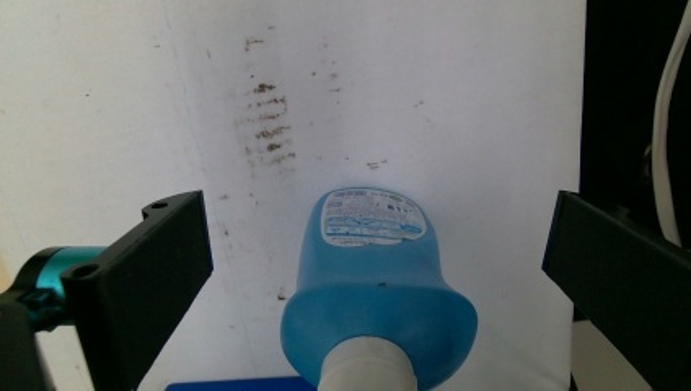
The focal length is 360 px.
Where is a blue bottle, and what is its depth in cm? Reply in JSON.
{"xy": [375, 294], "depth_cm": 13.4}
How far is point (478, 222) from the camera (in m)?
0.29
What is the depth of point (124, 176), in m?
0.29
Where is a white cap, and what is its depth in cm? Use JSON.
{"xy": [365, 365], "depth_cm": 11.1}
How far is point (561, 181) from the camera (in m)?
0.28
